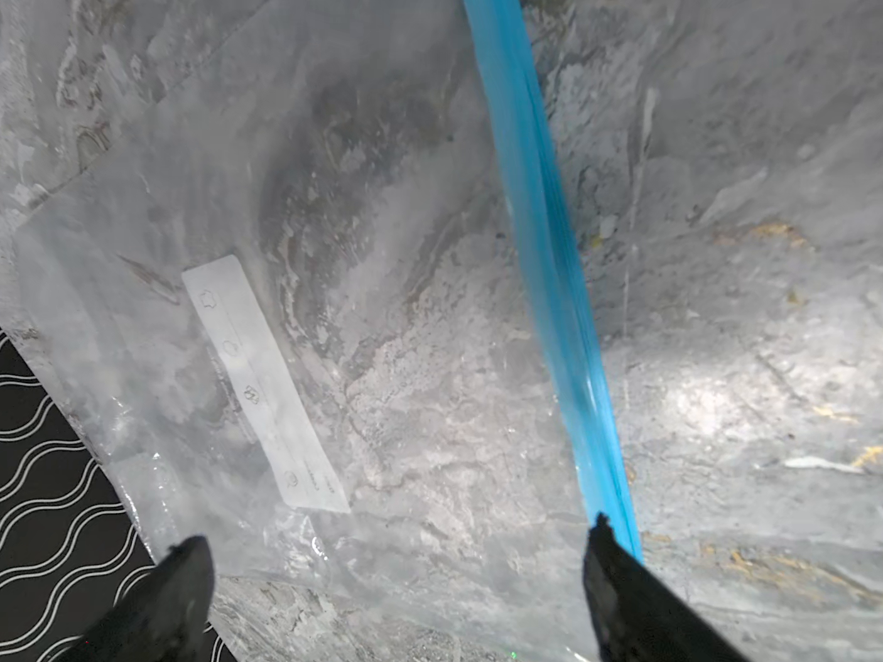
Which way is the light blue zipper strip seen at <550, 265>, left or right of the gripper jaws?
Right

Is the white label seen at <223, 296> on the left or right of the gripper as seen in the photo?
Left

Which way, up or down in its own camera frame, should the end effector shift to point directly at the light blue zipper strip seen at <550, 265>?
Up

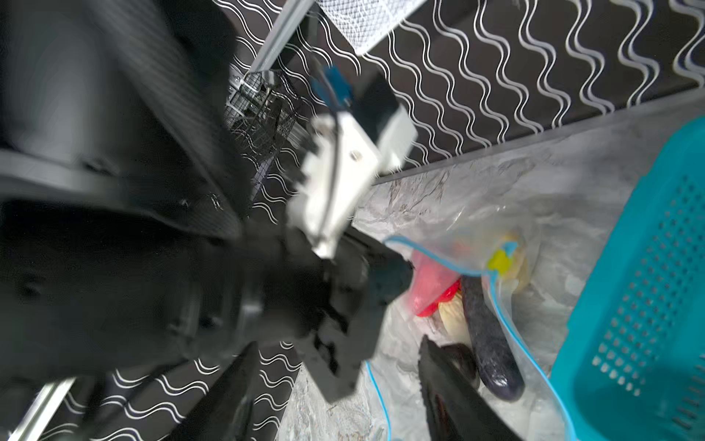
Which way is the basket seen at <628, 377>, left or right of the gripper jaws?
Right

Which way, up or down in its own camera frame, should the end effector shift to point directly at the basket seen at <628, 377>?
Down

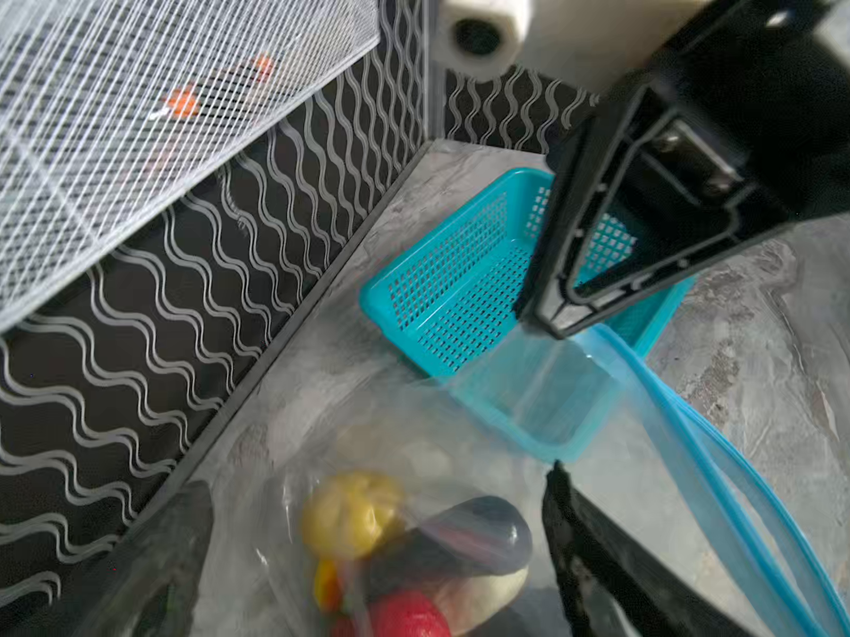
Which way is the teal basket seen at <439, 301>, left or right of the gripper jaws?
Right

